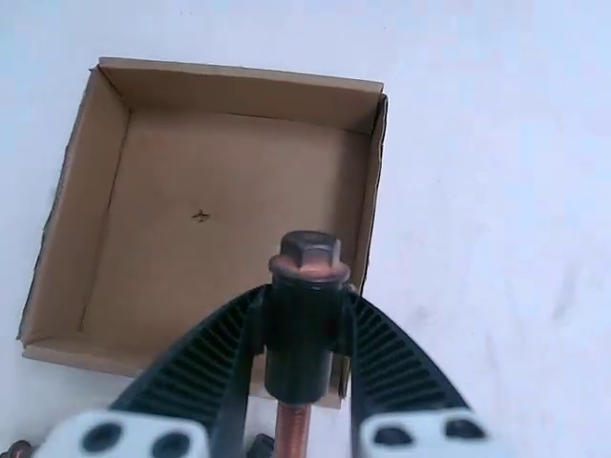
**please estimate depth for the black sleeve at x=304, y=325
(Unit: mm) Return JSON.**
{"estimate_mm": 115}

**Does the gap between the lens and the cardboard box at x=115, y=239 exceed 580mm? Return JSON.**
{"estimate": false}

**Quick one: depth of the spot at x=191, y=17, in mm? Return JSON.**
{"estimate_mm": 274}

**What is the depth value of the spot at x=527, y=305, in mm? Return JSON.**
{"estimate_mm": 226}

**How far would I have to move to get from the black sleeve at x=304, y=325 to the spot at x=149, y=400 in a straight line, in mm? Return JSON.**
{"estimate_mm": 44}

**Check if the spot at x=149, y=400 is closer to camera than the spot at x=183, y=79. Return JSON.**
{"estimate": true}

**Need depth of the spot at x=404, y=77 from the camera. (Unit: mm) Return JSON.**
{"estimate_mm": 256}

**I'm trying to tell which is farther from the camera, the spot at x=62, y=126 or the spot at x=493, y=354. Return JSON.**
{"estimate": "spot at x=62, y=126"}

